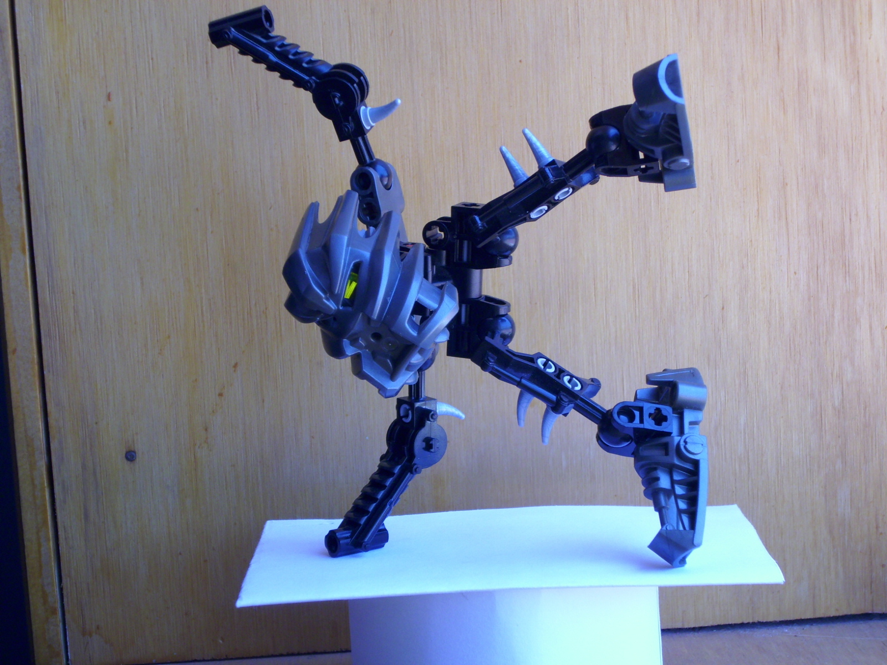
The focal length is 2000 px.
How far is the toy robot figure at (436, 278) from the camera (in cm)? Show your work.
Edge pixels: (338, 63), (338, 557)
Real size ≈ 12.9 cm
Size in pixels = 557 - 63 = 494 px
Distance = focal length · real size / size in pixels = 2000 · 12.9 / 494 = 52.2 cm
